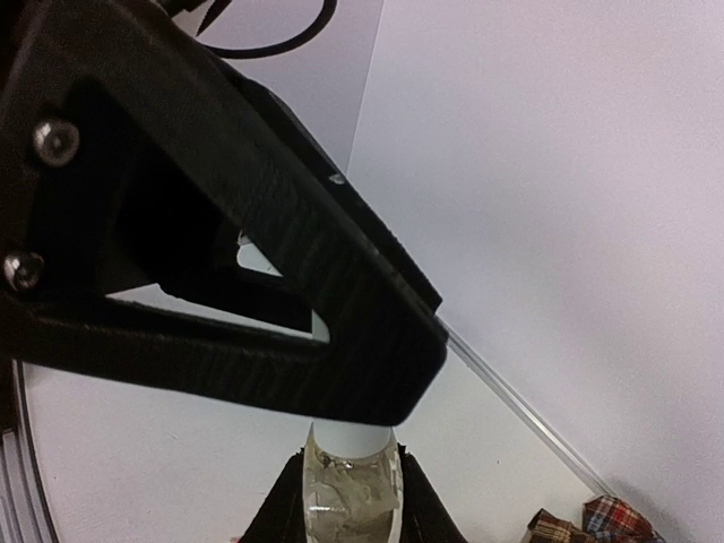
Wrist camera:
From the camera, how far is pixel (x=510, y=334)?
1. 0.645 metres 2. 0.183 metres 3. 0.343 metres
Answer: 1
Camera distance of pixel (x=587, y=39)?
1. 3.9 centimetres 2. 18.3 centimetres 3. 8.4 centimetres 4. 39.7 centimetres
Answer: 4
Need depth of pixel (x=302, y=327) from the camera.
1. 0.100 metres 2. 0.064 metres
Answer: 1
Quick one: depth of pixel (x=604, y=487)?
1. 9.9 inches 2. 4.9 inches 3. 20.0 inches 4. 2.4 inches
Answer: 3
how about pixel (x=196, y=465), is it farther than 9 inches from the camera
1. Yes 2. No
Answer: 1
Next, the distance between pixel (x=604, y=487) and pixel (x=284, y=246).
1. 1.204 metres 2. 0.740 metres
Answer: 2
